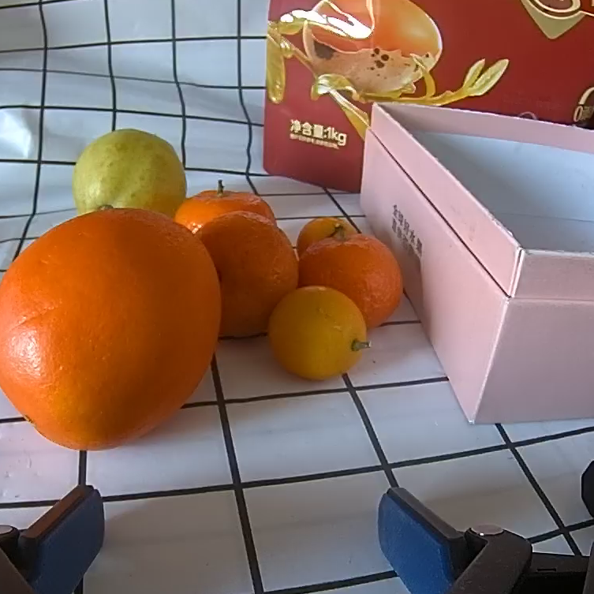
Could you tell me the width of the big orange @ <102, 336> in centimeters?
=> The true width of the big orange @ <102, 336> is 7.4 centimetres.
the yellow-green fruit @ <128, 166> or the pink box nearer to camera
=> In the comparison between the yellow-green fruit @ <128, 166> and the pink box, the closer to the camera is the pink box.
